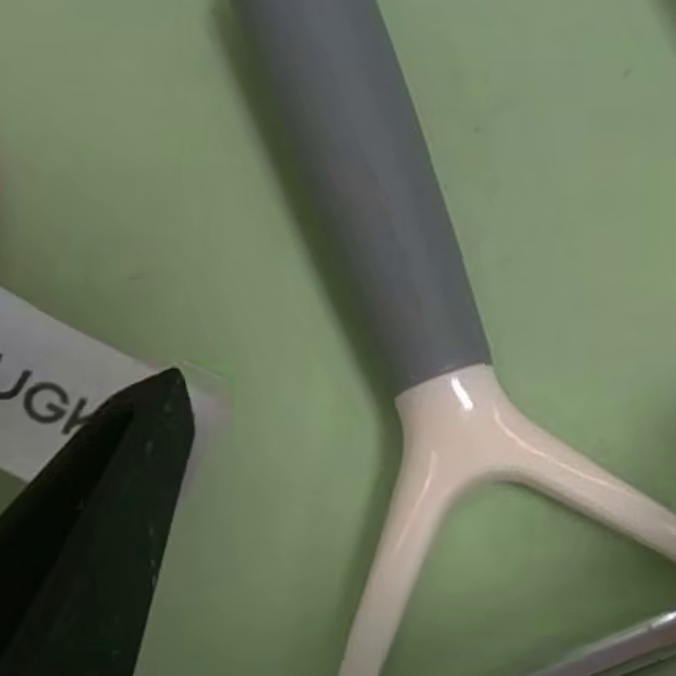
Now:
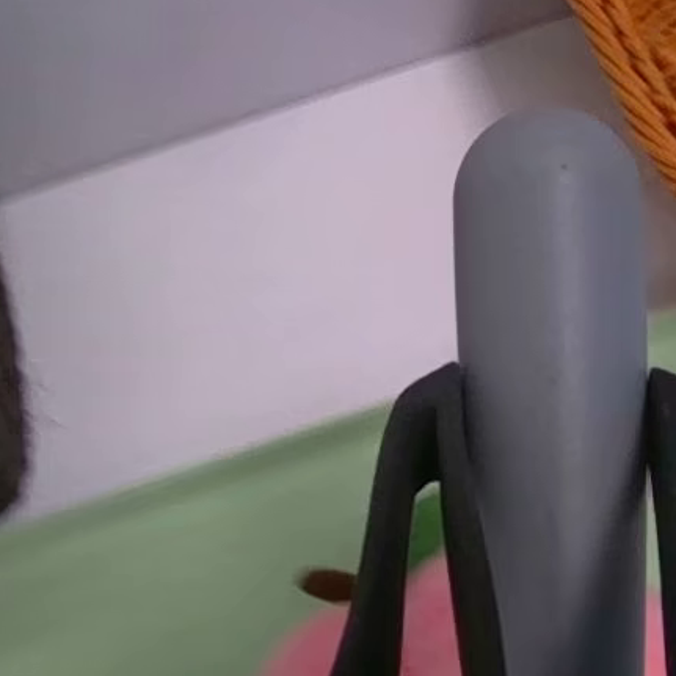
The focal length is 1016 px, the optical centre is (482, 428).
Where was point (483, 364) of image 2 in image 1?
moved
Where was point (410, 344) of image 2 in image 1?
out of view
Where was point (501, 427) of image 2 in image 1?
moved
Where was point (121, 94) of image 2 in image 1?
out of view
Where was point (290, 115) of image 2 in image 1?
out of view
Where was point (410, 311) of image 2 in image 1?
out of view
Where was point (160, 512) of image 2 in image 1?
out of view
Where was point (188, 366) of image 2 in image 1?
out of view
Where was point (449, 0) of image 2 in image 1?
out of view
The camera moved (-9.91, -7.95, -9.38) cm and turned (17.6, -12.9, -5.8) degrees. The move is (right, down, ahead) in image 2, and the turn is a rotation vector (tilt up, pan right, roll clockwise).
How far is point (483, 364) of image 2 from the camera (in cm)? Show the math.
Match in image 1: it moved, so can't triangulate
Estimated depth: about 12.6 cm
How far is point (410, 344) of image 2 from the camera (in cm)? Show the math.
Match in image 1: out of view, so can't triangulate
Estimated depth: about 37.7 cm
